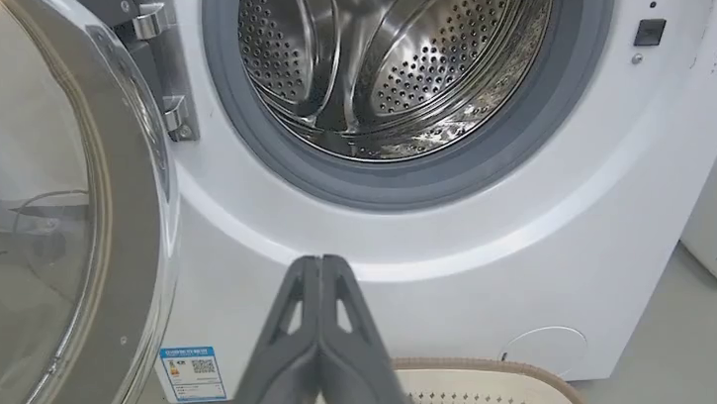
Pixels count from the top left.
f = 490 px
1. How far off is the point at (303, 229) from whoever took this picture? Give it in m.
0.505m
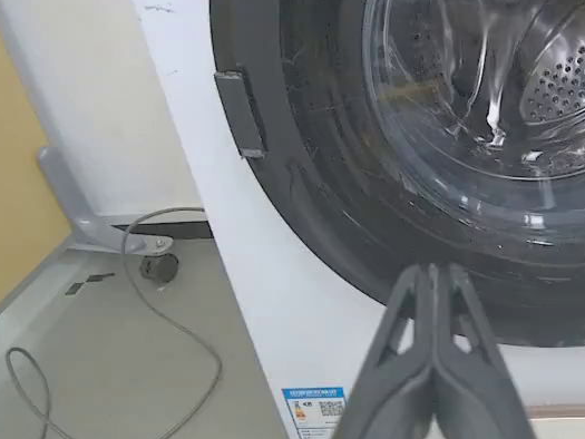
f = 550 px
2. How far off is the point at (264, 124) from whoever took this picture? Give it in m.
0.411m
